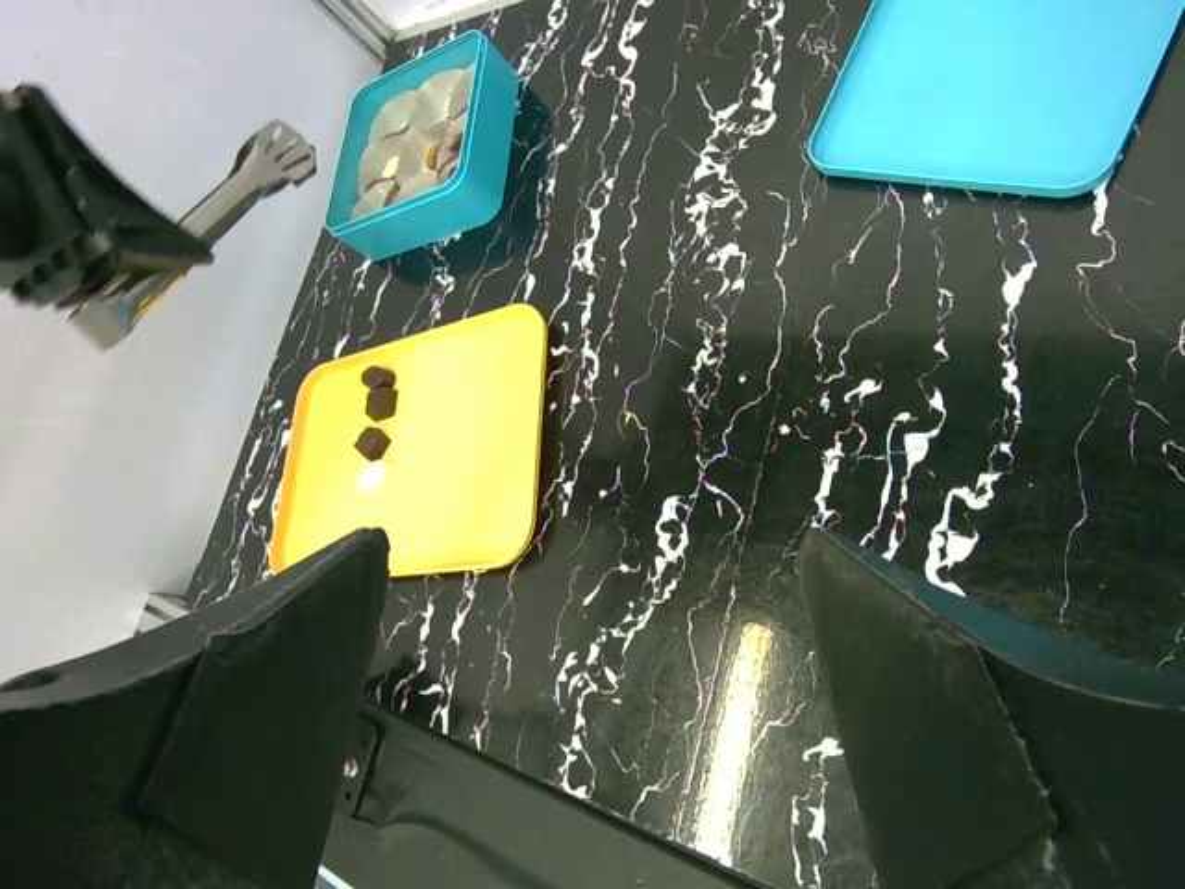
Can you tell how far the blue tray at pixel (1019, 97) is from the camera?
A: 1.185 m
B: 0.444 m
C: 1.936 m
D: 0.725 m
B

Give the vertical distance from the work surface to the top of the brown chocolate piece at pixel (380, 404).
0.015 m

